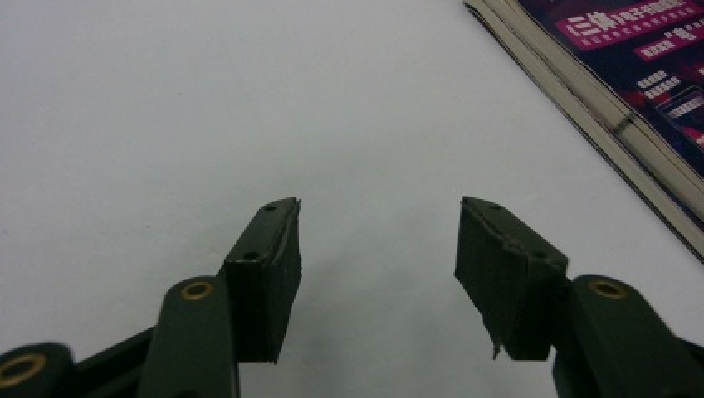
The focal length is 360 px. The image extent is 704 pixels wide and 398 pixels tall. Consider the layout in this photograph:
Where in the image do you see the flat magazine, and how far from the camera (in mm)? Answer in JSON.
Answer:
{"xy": [631, 75], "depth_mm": 179}

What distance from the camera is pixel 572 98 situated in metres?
0.182

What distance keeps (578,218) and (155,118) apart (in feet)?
0.615

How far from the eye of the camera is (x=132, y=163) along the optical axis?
0.142 m

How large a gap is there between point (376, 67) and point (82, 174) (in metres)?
0.142

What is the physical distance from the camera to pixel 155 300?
0.375 ft

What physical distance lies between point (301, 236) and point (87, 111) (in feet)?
0.361

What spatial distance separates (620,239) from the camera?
15.0 centimetres

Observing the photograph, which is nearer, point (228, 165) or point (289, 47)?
point (228, 165)

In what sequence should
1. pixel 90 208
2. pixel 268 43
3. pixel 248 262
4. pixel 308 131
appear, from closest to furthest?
pixel 248 262
pixel 90 208
pixel 308 131
pixel 268 43

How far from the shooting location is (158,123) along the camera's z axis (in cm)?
15.4

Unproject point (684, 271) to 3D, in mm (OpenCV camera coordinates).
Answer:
(135, 29, 145)

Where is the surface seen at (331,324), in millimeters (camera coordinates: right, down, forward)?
(-7, 41, 117)

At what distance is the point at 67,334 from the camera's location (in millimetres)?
106

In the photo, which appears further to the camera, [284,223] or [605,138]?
[605,138]

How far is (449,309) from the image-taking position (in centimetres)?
12.4

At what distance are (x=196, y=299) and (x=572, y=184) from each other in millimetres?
163

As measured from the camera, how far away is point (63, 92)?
0.158m
